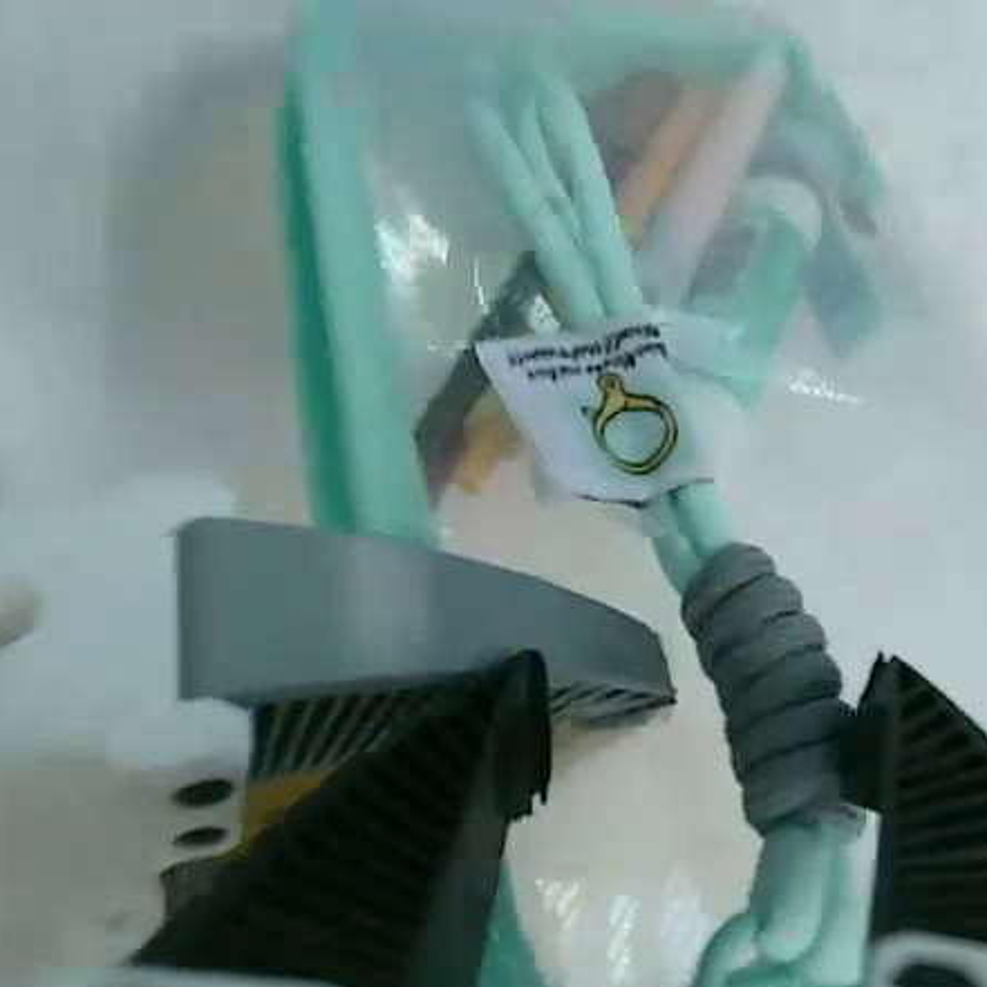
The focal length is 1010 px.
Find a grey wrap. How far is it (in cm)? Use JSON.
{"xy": [768, 661], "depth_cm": 14.1}
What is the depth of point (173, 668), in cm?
10.2
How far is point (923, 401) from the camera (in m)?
0.265
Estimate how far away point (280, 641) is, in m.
0.110
